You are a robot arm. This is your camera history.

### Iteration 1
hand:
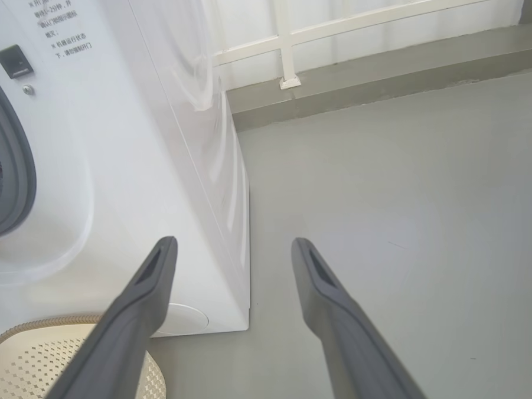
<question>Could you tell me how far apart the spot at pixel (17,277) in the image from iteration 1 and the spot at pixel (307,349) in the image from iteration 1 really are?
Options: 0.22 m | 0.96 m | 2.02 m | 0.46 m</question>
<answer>0.46 m</answer>

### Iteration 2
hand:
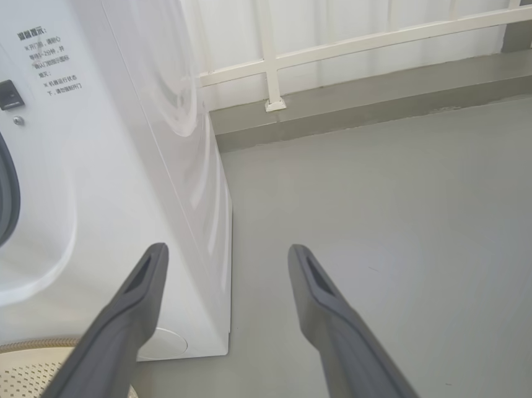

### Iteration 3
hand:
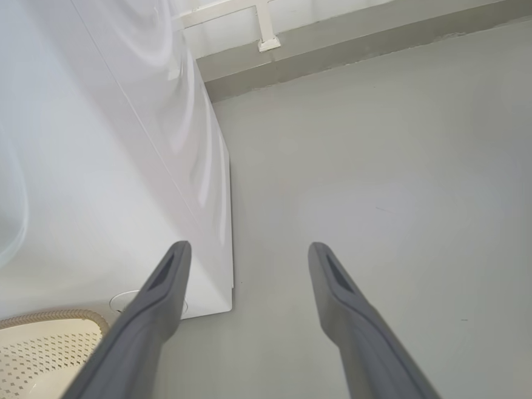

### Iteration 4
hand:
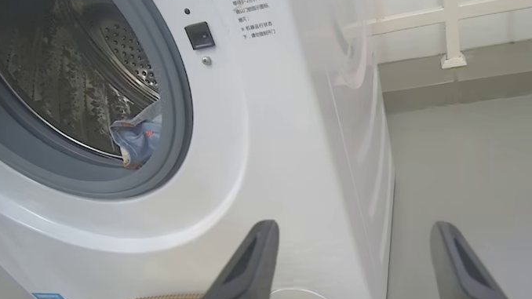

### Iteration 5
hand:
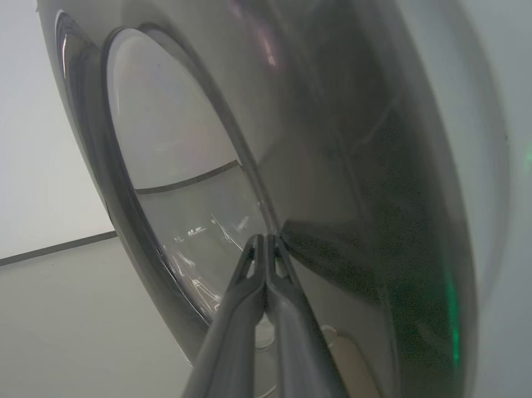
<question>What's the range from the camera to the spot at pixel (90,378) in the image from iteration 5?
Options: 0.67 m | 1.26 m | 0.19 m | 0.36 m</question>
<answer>0.67 m</answer>
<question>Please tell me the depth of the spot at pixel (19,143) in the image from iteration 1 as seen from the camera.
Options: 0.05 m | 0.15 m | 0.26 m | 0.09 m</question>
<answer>0.26 m</answer>
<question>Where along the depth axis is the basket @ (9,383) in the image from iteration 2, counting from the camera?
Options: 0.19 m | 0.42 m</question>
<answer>0.42 m</answer>
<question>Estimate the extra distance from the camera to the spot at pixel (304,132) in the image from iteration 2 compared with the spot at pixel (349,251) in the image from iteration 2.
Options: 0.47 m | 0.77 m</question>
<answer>0.47 m</answer>
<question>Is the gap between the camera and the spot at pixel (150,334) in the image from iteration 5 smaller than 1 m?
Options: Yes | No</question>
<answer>Yes</answer>
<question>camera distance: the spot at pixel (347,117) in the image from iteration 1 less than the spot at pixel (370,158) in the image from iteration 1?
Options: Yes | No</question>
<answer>No</answer>
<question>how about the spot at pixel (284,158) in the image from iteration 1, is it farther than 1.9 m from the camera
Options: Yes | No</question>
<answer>No</answer>
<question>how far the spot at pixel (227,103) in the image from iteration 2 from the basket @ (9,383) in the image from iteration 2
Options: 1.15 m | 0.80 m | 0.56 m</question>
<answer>1.15 m</answer>
